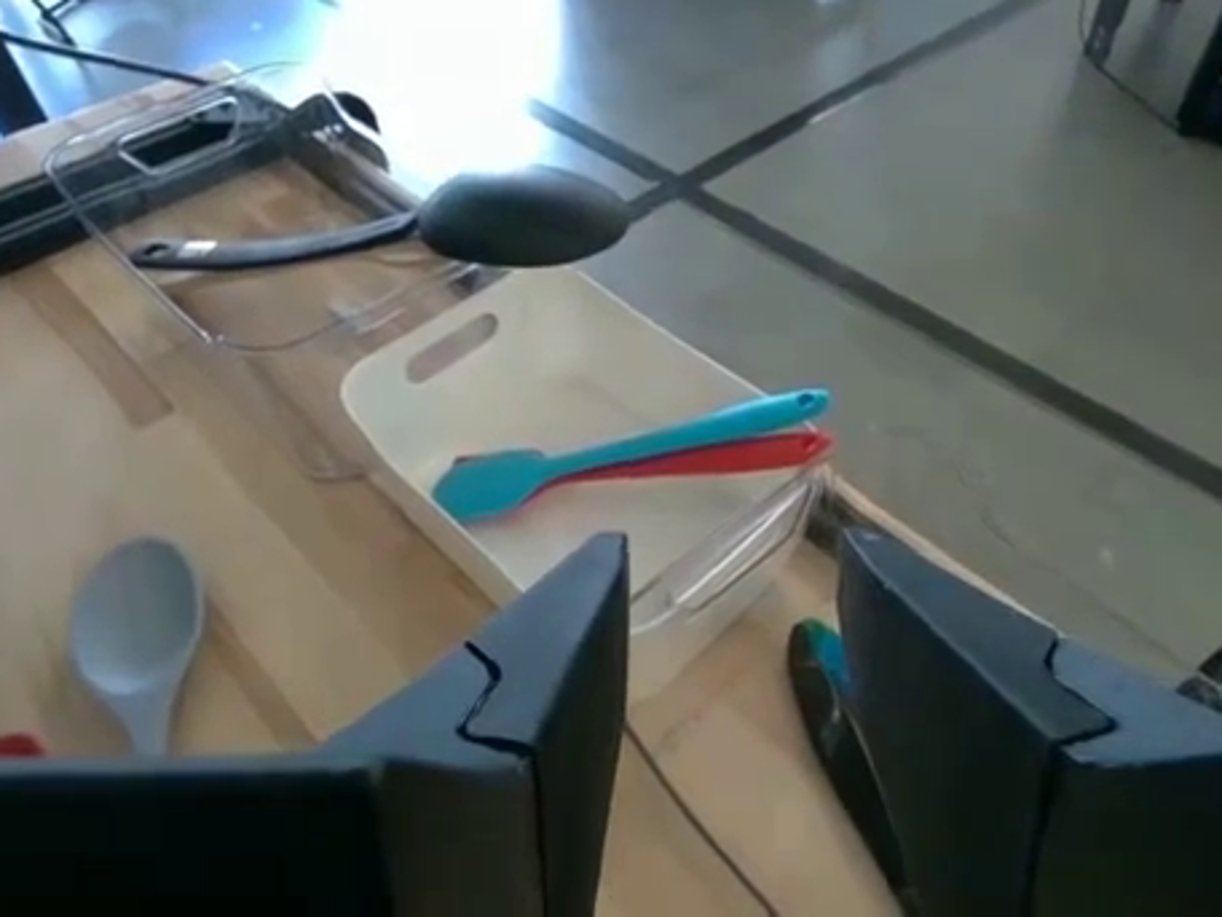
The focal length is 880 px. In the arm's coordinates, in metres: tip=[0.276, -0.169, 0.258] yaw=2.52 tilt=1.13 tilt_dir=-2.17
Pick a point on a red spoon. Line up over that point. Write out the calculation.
Red spoon: at (714, 457)
Spot straight below the gripper: below the image
Offset right in the image: about 0.002 m
Offset up in the image: about 0.198 m
Image right, in the arm's axes = (cos(yaw), sin(yaw)) = (cos(2.52), sin(2.52)) = (-0.813, 0.582)
Image up, in the arm's axes = (-sin(yaw), cos(yaw)) = (-0.582, -0.813)
Move = offset right * image right + offset up * image up = 0.002 * (-0.813, 0.582) + 0.198 * (-0.582, -0.813) = (-0.117, -0.160) m
Target = tip + move = (0.276, -0.169) + (-0.117, -0.160) = (0.159, -0.329) m
Distance to move = sqrt((-0.117)^2 + (-0.160)^2) = 0.198 m
Already lined up (within 0.02 m)? 0.198 >= 0.02, so no
